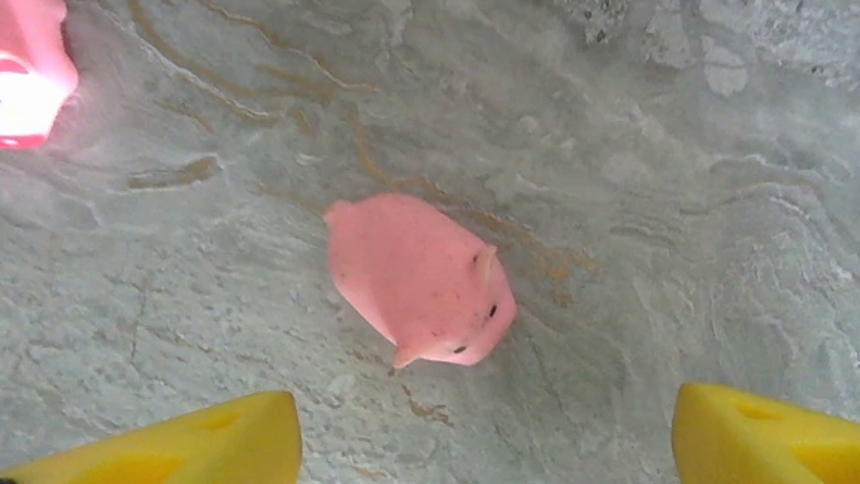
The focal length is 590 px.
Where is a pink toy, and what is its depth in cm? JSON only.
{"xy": [423, 280], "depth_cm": 12.5}
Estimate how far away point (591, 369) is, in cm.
15.1
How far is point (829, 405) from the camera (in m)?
0.151
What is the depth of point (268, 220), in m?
0.152
